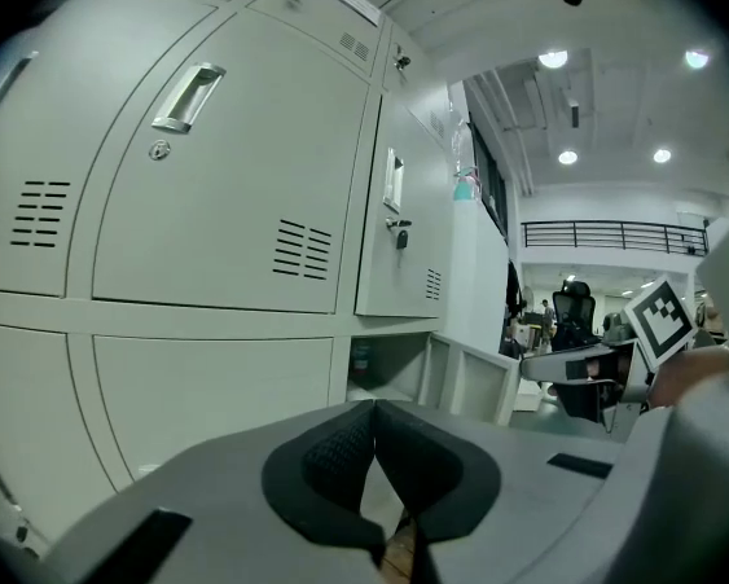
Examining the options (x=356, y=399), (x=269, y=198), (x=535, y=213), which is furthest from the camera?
(x=535, y=213)

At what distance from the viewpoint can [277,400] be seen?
0.667ft

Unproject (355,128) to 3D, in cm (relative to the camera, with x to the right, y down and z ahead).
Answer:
(-1.6, -25.6, 26.0)

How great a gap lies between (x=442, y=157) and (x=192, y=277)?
577 mm

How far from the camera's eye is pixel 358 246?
0.910ft

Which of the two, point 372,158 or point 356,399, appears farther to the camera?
point 356,399

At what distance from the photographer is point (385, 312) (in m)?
0.30

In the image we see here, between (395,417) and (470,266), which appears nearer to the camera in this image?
(395,417)

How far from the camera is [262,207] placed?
18.8cm

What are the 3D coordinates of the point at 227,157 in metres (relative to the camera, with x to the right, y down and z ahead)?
(-0.139, -0.139, 0.157)

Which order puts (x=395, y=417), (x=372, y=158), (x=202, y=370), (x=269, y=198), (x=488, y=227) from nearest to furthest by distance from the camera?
(x=395, y=417) → (x=202, y=370) → (x=269, y=198) → (x=372, y=158) → (x=488, y=227)

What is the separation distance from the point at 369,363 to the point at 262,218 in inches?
22.54

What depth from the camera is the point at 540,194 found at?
5.05m

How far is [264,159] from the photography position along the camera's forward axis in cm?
18.3

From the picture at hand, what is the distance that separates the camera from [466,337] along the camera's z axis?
18.48 inches

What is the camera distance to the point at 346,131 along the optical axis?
25.0 cm

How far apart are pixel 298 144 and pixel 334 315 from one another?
22.2 cm

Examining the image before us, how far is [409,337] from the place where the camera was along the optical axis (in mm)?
559

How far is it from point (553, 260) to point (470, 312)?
7149 millimetres

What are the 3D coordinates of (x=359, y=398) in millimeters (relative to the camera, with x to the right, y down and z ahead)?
(-15, 265, 448)

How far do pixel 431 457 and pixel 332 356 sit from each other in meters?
0.21

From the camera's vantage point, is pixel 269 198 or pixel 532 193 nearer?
pixel 269 198

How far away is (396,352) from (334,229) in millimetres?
454
